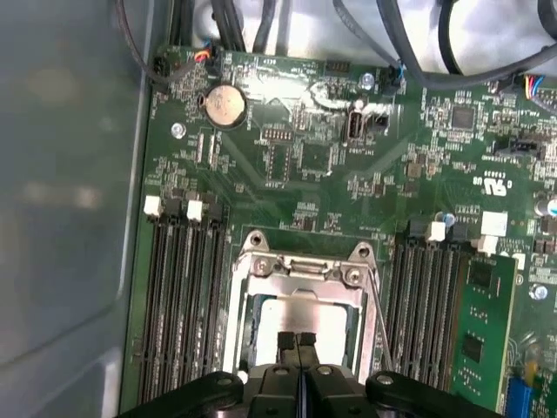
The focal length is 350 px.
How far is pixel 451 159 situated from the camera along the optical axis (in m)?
0.178

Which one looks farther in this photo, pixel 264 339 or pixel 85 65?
pixel 264 339

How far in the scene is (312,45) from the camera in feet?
0.630

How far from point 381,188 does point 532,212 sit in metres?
0.080

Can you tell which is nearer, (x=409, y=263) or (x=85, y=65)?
(x=85, y=65)

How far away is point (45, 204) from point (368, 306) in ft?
0.483

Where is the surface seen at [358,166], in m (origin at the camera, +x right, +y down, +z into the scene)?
(0.042, -0.024, 0.178)

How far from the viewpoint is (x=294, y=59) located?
179 mm

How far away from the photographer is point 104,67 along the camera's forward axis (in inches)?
5.41

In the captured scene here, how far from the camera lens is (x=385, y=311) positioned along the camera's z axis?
17.7 cm

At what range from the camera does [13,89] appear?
0.093m

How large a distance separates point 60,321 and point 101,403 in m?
0.073

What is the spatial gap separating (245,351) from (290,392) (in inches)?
3.34

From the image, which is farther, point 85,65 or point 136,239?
point 136,239

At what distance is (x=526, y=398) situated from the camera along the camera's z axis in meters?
0.168

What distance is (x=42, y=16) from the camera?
101 mm

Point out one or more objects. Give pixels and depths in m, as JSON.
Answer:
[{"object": "cover", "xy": [300, 277], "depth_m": 0.172}, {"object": "chip", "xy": [300, 316], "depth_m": 0.171}, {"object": "green board", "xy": [296, 166], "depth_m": 0.179}]

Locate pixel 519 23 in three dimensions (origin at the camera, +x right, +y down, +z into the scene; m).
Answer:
(0.135, -0.105, 0.190)
